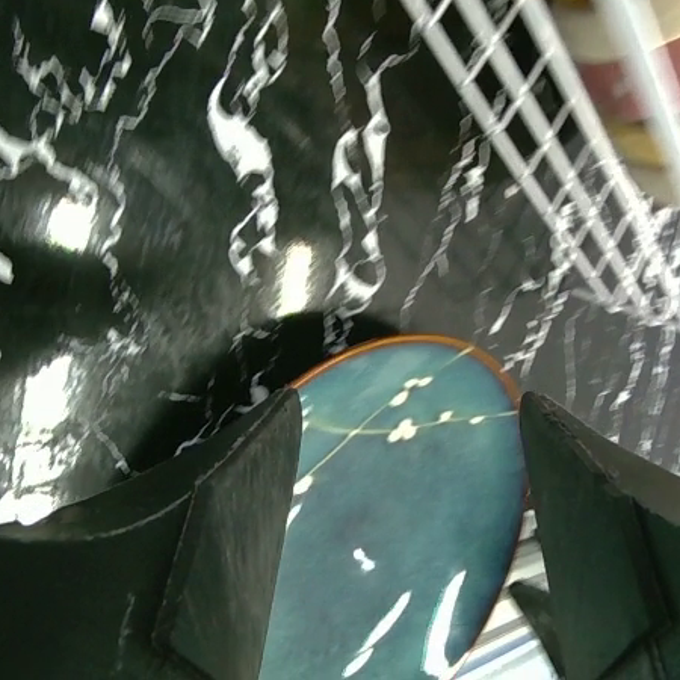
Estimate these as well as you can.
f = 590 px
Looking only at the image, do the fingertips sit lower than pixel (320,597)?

no

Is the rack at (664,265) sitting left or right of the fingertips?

right

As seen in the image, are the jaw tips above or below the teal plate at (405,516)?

above

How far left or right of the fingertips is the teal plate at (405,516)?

left 0.7cm

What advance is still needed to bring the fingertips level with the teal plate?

~3.8cm

